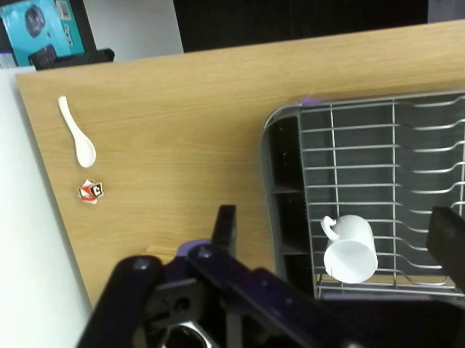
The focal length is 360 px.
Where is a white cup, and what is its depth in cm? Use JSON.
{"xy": [351, 261], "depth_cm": 50.8}
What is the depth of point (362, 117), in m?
0.501
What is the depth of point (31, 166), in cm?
72.5
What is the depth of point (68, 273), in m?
0.817
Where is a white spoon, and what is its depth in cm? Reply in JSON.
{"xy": [85, 148], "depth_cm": 67.6}
